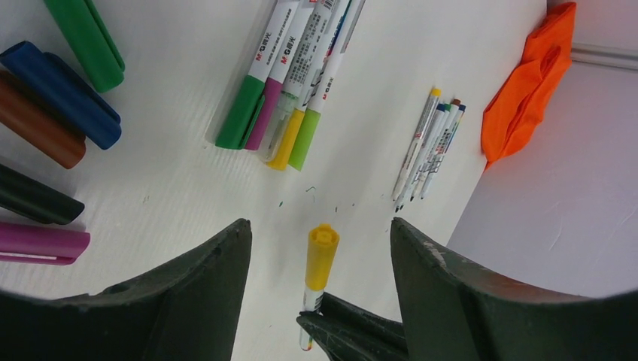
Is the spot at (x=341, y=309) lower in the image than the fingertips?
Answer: yes
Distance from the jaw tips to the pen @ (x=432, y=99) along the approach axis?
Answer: ~20.2 centimeters
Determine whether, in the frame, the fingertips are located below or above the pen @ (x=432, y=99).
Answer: below
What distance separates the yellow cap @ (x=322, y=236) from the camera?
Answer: ~12.9 centimeters
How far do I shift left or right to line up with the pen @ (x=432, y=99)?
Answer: 11.8 centimeters right
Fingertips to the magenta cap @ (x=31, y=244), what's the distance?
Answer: ~11.4 centimeters
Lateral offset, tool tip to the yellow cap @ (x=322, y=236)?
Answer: 0.1 centimeters right
